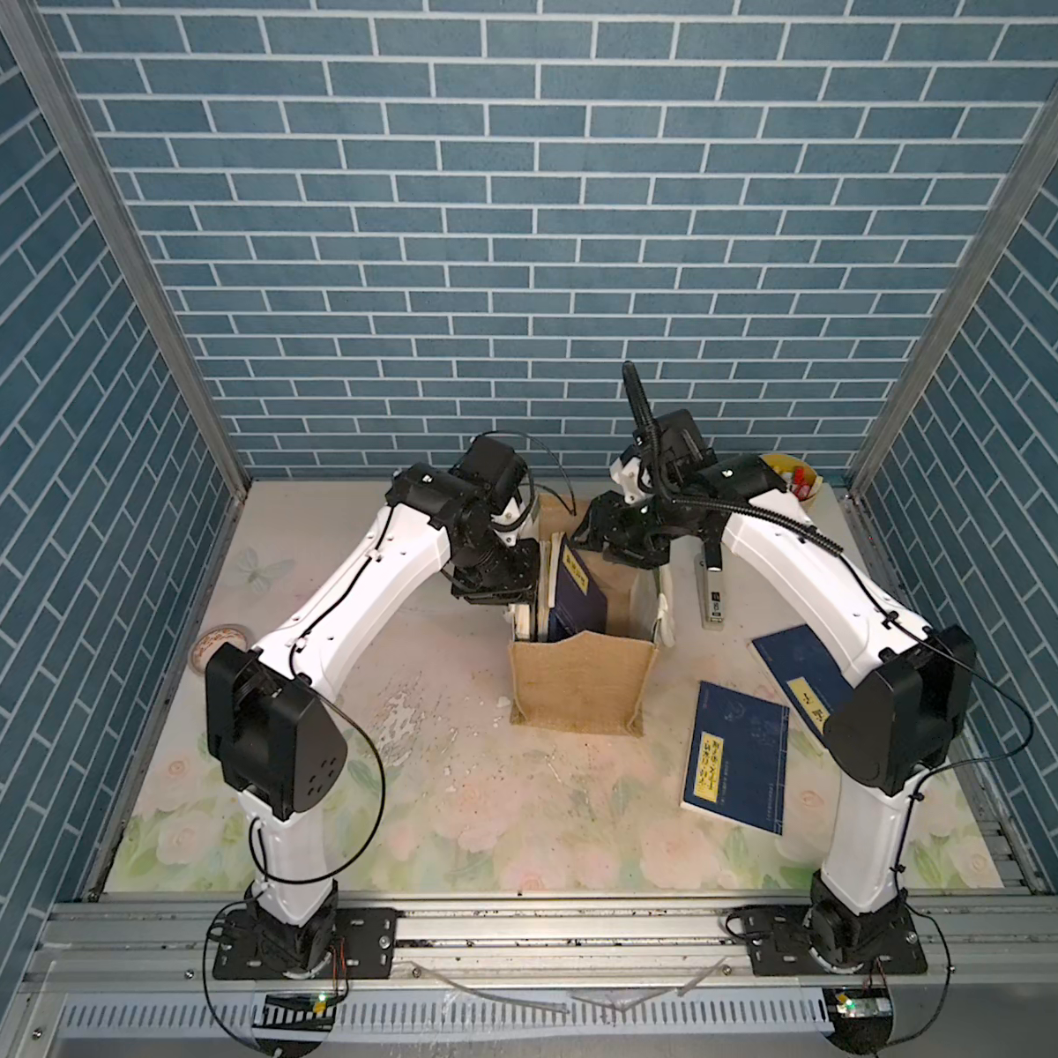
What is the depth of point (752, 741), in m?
0.905
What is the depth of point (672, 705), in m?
0.947
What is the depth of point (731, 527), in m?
0.601
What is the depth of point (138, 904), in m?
0.815
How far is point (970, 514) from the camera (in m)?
0.971
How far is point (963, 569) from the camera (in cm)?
98.3
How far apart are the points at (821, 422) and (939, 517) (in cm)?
25.6
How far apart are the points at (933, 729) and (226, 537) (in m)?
1.133
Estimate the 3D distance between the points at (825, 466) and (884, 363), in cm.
23.2
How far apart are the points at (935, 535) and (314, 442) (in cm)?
108.1
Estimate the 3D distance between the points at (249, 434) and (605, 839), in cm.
91.3
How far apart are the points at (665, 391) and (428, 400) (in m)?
0.411
